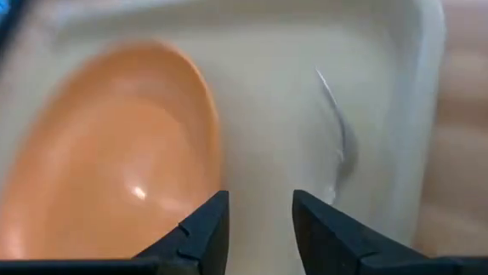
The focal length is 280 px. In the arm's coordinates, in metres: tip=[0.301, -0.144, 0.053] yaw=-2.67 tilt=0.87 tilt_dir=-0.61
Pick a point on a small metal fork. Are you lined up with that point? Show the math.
Small metal fork: pixel (344, 135)
Going straight down, the gripper lands at: (309, 222)
Error right in the image ≈ 0.025 m
Error up in the image ≈ 0.050 m
Image right, in the arm's axes = (cos(yaw), sin(yaw)) = (cos(-2.67), sin(-2.67)) = (-0.891, -0.454)
Image up, in the arm's axes = (-sin(yaw), cos(yaw)) = (0.454, -0.891)
Move = error right × image right + error up × image up = 0.025 × (-0.891, -0.454) + 0.050 × (0.454, -0.891) = (0.000, -0.056) m
New position = tip + move = (0.301, -0.144) + (0.000, -0.056) = (0.301, -0.200) m
Distance to move = √(0.000² + (-0.056)²) = 0.056 m
Lined up (within 0.02 m)? 0.056 ≥ 0.02, so no
